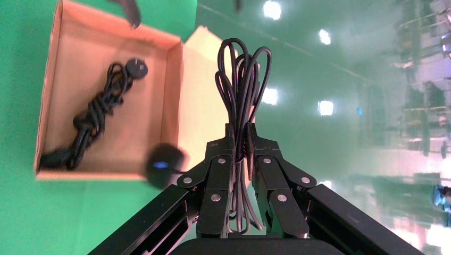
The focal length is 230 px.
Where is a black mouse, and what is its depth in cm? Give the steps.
Pixel: (166, 156)
Edges: (159, 188), (170, 144)
Size in the image = sqrt((170 - 159)**2 + (188 - 144)**2) = 45 px
True size ~ 8.1 cm
Depth = focal length * true size / size in the image = 230 * 8.1 / 45 = 41.4 cm
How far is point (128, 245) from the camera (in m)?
0.070
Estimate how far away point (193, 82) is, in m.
0.439
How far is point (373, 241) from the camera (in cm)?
7.1
